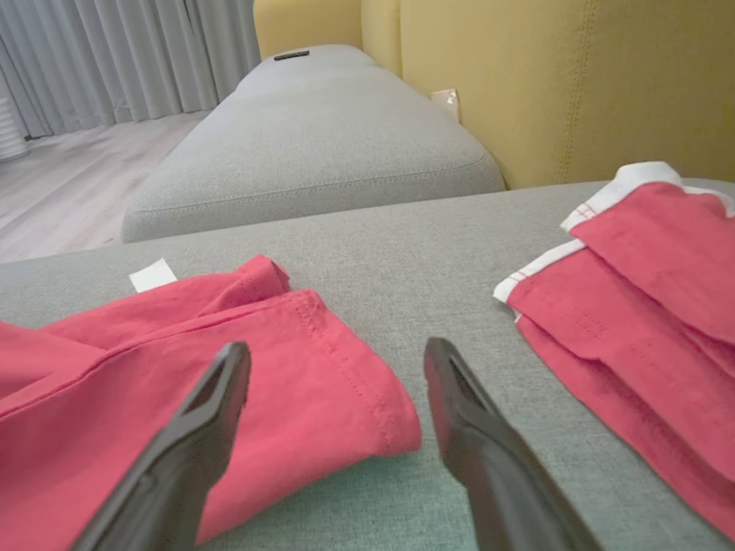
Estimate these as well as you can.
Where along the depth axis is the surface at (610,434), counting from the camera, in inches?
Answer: Roughly 6.4 in from the viewpoint.
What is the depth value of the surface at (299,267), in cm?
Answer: Roughly 28.6 cm.
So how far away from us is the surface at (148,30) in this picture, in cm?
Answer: I'd estimate 318.8 cm.
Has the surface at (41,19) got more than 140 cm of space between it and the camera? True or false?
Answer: true
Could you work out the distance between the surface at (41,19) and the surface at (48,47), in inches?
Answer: Just about 7.2 in.
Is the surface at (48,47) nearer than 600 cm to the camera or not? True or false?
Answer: true
